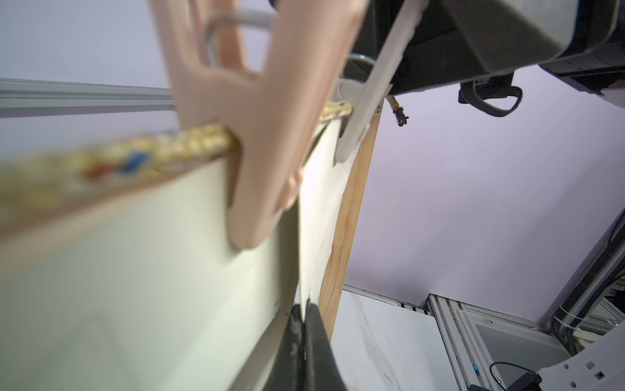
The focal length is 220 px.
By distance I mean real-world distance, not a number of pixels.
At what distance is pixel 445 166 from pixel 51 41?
0.707 metres

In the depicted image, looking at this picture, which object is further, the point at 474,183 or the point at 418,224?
the point at 418,224

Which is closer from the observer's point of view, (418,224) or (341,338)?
(341,338)

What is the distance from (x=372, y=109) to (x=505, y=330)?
0.748 metres

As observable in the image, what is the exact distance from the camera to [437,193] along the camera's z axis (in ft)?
1.672

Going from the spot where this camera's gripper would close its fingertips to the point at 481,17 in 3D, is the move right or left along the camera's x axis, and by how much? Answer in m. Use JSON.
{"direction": "right", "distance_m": 0.047}

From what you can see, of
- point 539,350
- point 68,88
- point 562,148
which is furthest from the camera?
point 539,350

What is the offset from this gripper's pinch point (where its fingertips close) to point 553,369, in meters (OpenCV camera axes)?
(0.326, 0.169, 0.195)

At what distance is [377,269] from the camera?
0.621 metres

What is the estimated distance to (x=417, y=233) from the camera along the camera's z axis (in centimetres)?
55.7

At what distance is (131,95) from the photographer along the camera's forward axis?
1.386 ft

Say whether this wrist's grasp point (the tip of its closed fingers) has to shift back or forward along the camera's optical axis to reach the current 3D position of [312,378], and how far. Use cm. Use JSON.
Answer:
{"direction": "back", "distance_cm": 3.6}

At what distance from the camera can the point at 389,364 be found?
0.434 meters

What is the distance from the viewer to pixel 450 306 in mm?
589

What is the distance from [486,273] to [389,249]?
0.798 feet

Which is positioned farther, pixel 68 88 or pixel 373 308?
pixel 373 308

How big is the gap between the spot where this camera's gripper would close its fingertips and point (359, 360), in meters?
0.438

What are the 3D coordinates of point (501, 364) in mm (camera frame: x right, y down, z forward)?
(415, 345, 469)

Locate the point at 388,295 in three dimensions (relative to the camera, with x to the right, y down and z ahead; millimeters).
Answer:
(237, 282, 644)

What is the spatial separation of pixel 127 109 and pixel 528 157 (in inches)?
32.09

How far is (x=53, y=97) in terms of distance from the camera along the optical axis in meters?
0.322

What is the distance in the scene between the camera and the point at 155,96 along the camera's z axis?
0.471 metres

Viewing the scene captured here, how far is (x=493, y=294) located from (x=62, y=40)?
3.272 ft

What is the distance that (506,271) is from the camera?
54.4 centimetres

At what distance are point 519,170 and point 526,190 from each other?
1.86 inches

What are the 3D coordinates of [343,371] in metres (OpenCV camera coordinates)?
(0.067, 0.314, 0.411)

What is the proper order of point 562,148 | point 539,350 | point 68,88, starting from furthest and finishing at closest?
point 539,350, point 562,148, point 68,88
